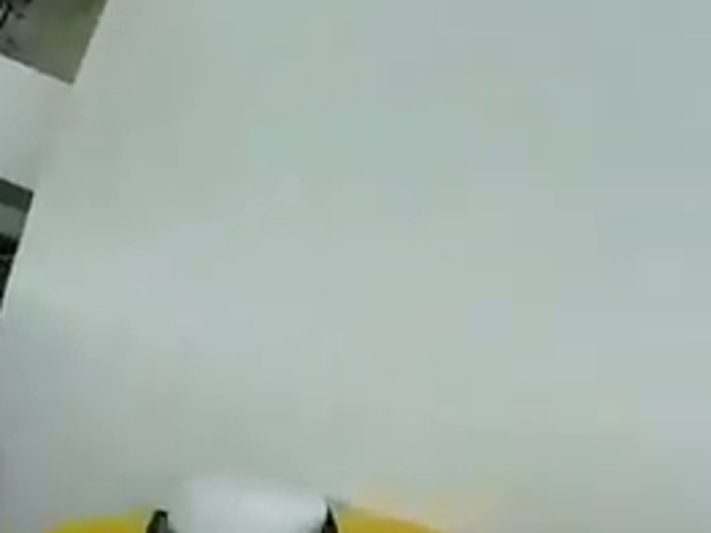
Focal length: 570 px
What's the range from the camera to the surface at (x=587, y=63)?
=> About 0.128 meters
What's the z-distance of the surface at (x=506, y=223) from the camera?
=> About 0.133 meters
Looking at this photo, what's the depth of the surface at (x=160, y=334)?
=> About 0.217 meters
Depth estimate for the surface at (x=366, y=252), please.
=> About 0.160 meters
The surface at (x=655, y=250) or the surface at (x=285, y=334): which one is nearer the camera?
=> The surface at (x=655, y=250)
